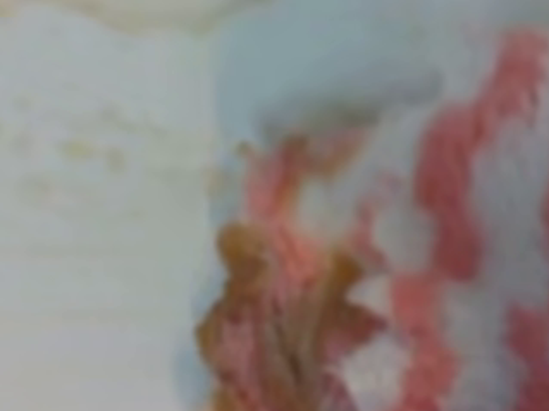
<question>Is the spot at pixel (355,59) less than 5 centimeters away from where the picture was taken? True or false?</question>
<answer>false</answer>
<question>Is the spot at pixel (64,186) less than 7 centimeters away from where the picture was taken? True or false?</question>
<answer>false</answer>
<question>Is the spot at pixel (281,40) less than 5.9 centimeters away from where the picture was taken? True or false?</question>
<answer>false</answer>
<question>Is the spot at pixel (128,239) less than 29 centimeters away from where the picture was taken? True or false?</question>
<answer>true</answer>
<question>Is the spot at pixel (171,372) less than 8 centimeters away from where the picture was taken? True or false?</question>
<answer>false</answer>
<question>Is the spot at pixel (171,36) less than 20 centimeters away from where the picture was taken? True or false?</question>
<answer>true</answer>
